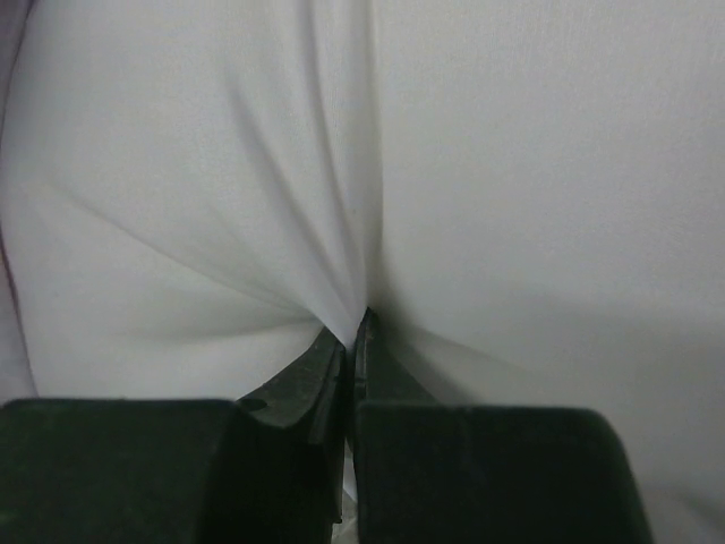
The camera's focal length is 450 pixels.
Determine whether the point at (427, 94) or the point at (142, 304) is closer to the camera. point at (427, 94)
In this image, is the point at (373, 367) over 2 in away from the camera? yes
Depth of the point at (463, 227) from the viewer in inches? Digits only. 4.6
Assess if the point at (213, 133) is at a larger distance from the camera than the point at (172, 305). no
How far back from the lens is the point at (48, 448) in inches? Digits only. 1.3
Taking depth into account, what's the distance between the point at (172, 305) and the point at (48, 448) in inches? Digits only. 5.1
